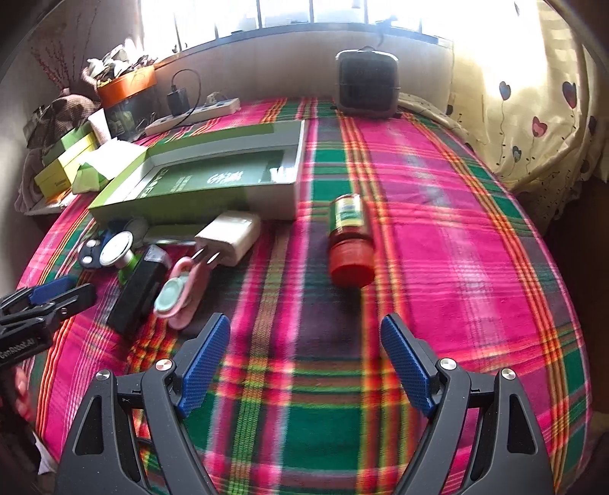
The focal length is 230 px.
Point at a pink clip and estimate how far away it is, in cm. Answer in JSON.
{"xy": [197, 279], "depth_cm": 13.6}
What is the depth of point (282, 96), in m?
0.534
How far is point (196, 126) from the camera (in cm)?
41.3
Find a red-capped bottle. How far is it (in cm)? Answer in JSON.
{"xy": [352, 241], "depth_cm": 13.1}
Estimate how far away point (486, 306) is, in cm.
12.2
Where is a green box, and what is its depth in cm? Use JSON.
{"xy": [189, 179], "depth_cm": 24.6}
